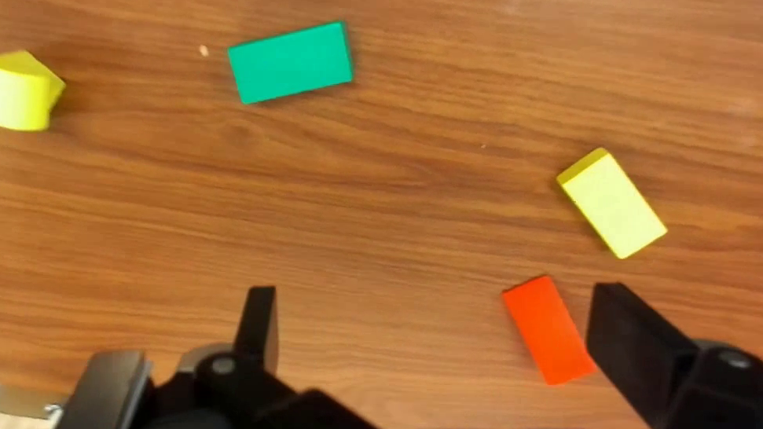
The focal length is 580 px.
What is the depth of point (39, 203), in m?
0.374
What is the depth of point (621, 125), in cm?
31.7
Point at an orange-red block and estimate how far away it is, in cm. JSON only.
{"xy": [548, 329], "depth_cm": 36.4}
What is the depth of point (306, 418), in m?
0.092
